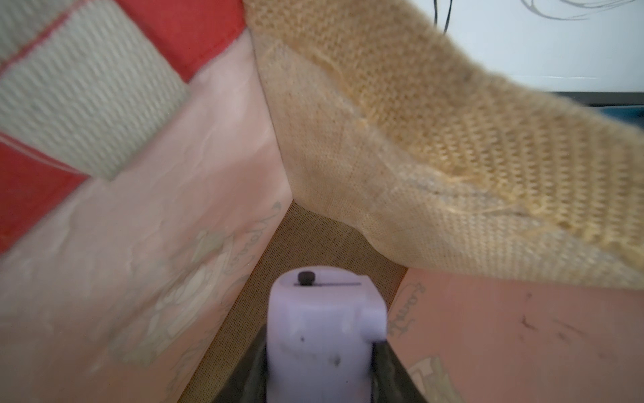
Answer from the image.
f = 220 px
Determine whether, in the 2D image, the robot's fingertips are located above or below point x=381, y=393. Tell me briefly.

The robot's fingertips appear above point x=381, y=393 in the 2D image.

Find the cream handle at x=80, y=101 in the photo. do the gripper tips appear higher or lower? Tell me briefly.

In the photo, the gripper tips appear lower than the cream handle at x=80, y=101.

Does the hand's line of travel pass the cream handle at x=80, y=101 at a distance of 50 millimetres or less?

No

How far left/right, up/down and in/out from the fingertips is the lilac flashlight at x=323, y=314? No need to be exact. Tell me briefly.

1 millimetre right, 27 millimetres up and 14 millimetres back to reach the lilac flashlight at x=323, y=314.

